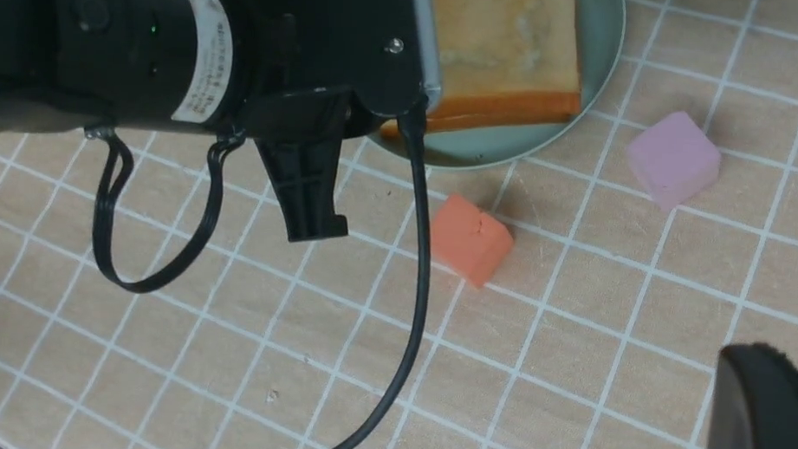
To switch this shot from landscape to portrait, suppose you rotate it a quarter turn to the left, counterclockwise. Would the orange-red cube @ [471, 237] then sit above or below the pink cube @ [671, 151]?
below
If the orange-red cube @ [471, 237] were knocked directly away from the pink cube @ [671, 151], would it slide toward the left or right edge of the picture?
left
